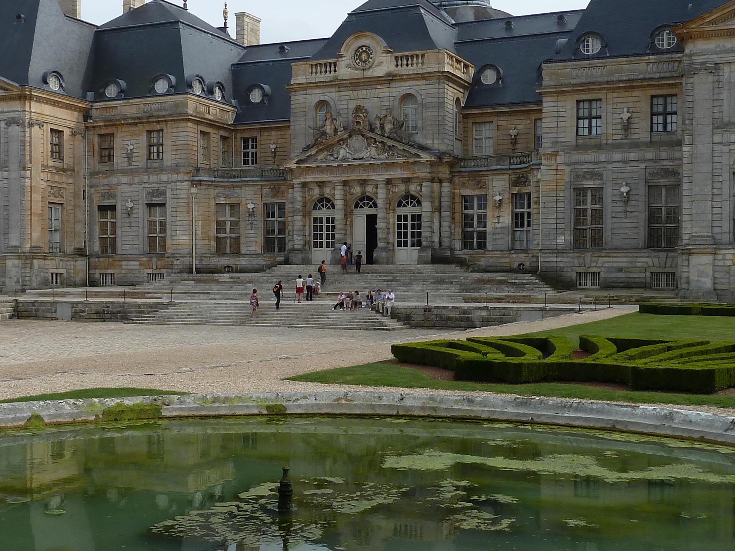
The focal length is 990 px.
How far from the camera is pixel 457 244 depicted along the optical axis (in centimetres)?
5274

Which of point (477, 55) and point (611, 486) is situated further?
point (477, 55)

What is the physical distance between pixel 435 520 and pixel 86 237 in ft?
174

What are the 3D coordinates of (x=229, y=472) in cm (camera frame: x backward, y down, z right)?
(-1133, 227, -160)

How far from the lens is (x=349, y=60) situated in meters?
54.0

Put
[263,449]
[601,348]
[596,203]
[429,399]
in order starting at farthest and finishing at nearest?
[596,203] → [601,348] → [429,399] → [263,449]

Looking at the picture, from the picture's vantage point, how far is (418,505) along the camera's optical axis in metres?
9.89

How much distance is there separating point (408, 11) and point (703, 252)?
21.4m

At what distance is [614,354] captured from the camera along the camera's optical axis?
63.4 ft

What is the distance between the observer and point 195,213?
57042 mm

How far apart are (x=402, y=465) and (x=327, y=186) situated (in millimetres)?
43142

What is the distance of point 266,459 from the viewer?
12103mm

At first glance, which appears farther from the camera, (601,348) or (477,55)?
(477,55)

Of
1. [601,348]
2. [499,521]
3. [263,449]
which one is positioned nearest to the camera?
[499,521]

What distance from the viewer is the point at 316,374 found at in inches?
756

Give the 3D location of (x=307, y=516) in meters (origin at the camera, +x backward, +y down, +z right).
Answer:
(-9.52, 2.33, -0.58)

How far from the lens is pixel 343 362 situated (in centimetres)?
2174

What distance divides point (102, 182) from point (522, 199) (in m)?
24.8

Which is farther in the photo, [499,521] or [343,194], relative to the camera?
[343,194]

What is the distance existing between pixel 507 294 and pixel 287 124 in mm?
23441

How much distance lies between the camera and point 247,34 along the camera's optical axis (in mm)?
68654

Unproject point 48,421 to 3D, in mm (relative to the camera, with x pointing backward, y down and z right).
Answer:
(-13988, 2088, -4557)

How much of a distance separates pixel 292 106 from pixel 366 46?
5260mm
